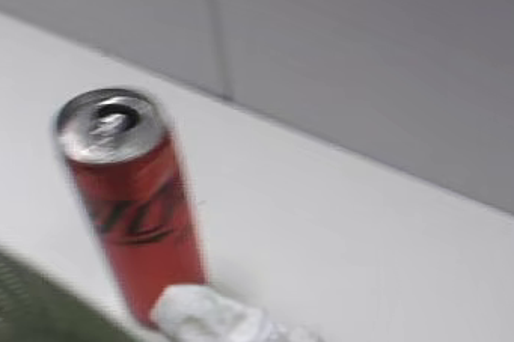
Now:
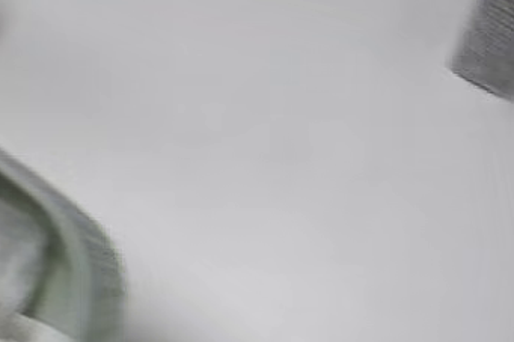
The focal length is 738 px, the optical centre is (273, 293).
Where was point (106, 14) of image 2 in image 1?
[422, 321]
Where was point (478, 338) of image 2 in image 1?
out of view
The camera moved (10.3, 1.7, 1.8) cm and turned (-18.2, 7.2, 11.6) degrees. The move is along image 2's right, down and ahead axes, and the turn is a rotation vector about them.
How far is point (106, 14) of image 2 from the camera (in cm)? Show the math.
Same point in image 1: (422, 321)
Lens distortion: small
Without the rotation = (422, 321) rotated by (18.2, -7.2, -11.6) degrees = (310, 61)
Parallax in x = 310 - 106 = 204 px
Pixels from centre = 310 - 273 = 37 px
Depth = (focal length * move right - pixels from centre * move ahead) / parallax = (738 * 10.3 - 37 * 1.8) / 204 = (7601.4 - 66.6) / 204 = 7534.8 / 204 = 36.9 cm
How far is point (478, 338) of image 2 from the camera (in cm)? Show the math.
Same point in image 1: out of view, so can't triangulate
Depth by eye: about 31.1 cm
